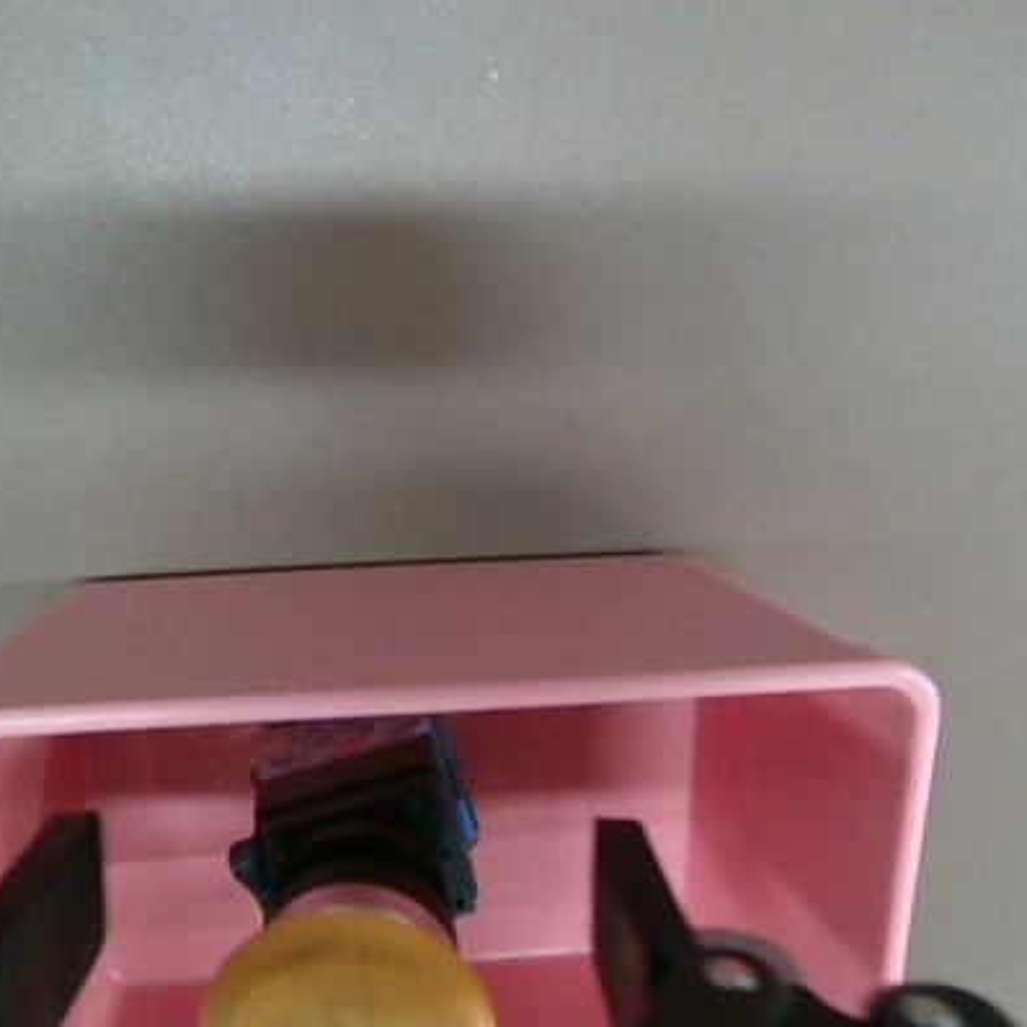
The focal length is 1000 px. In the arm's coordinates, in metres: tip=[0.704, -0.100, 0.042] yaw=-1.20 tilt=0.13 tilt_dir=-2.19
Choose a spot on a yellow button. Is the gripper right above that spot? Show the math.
Yellow button: at (349, 1007)
Spot straight below the gripper: (356, 857)
Offset right in the picture ≈ -0.002 m
Offset up in the picture ≈ 0.006 m (measured parallel to the ground, though from here the point appears below the landing spot)
Picture right, in the arm's axes = (cos(yaw), sin(yaw)) = (cos(-1.20), sin(-1.20)) = (0.362, -0.932)
Picture up, in the arm's axes = (-sin(yaw), cos(yaw)) = (0.932, 0.362)
Move = offset right × picture right + offset up × picture up = -0.002 × (0.362, -0.932) + 0.006 × (0.932, 0.362) = (0.005, 0.004) m
Target = tip + move = (0.704, -0.100) + (0.005, 0.004) = (0.709, -0.096) m
Length of the move = √(0.005² + 0.004²) = 0.006 m
Lined up (within 0.02 m)? 0.006 < 0.02, so yes
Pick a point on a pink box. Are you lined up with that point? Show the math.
Pink box: at (607, 685)
Spot straight below the gripper: (356, 857)
Offset right in the picture ≈ 0.033 m
Offset up in the picture ≈ 0.041 m
Picture right, in the arm's axes = (cos(yaw), sin(yaw)) = (cos(-1.20), sin(-1.20)) = (0.362, -0.932)
Picture up, in the arm's axes = (-sin(yaw), cos(yaw)) = (0.932, 0.362)
Move = offset right × picture right + offset up × picture up = 0.033 × (0.362, -0.932) + 0.041 × (0.932, 0.362) = (0.050, -0.016) m
Target = tip + move = (0.704, -0.100) + (0.050, -0.016) = (0.754, -0.116) m
Length of the move = √(0.050² + (-0.016)²) = 0.052 m
Lined up (within 0.02 m)? 0.052 ≥ 0.02, so no
